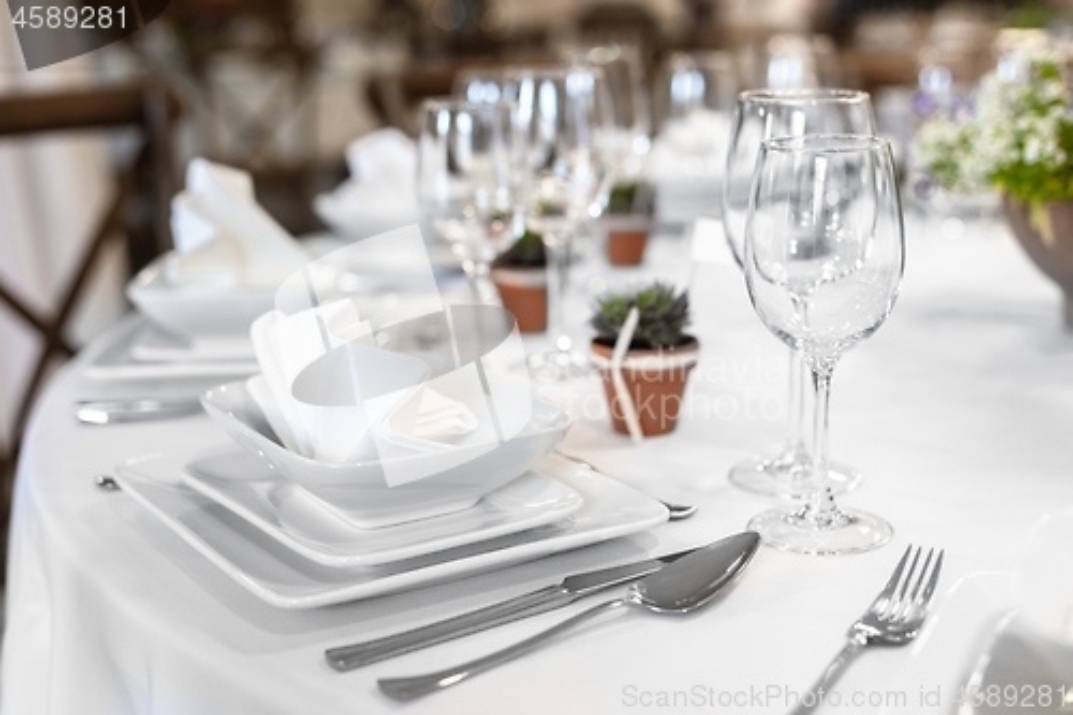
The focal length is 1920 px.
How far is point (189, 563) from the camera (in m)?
0.97
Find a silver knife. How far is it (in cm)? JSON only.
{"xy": [496, 615], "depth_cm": 90.0}
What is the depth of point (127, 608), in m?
0.94
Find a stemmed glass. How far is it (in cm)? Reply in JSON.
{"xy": [822, 295], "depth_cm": 95.9}
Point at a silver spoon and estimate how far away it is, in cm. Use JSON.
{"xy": [649, 595], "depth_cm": 91.4}
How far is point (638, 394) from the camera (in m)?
1.15
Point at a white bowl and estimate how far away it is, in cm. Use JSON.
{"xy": [370, 477], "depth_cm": 93.2}
